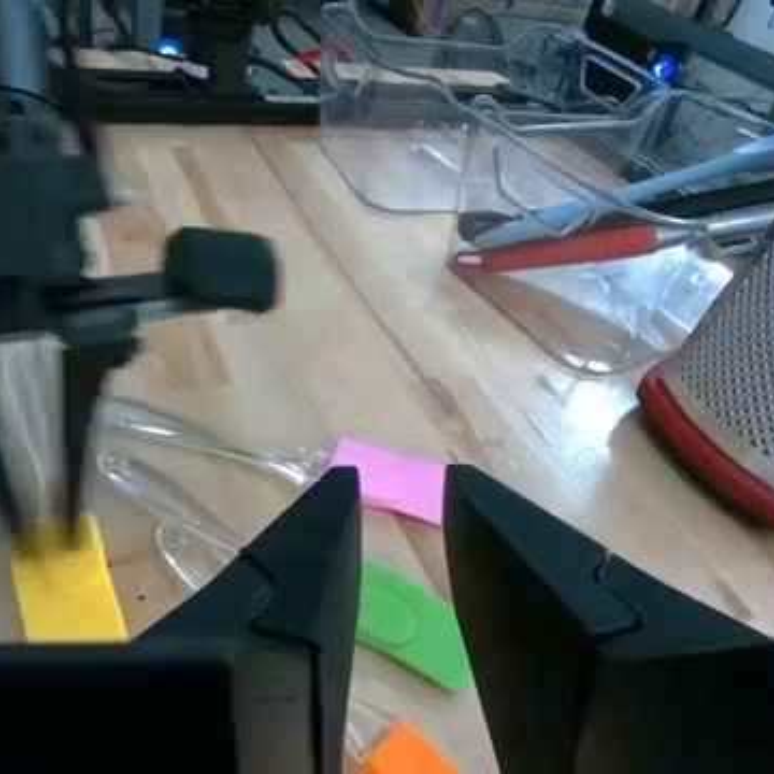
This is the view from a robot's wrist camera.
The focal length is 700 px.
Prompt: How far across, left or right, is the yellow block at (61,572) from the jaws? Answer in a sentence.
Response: The side offset from the fingertips to the yellow block at (61,572) works out to 11 cm left.

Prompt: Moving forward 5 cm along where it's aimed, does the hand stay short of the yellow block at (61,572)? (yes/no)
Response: Yes

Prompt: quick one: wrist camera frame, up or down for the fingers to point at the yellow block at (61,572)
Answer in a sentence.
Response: Pointing the TCP at the yellow block at (61,572) means moving it in the image down.

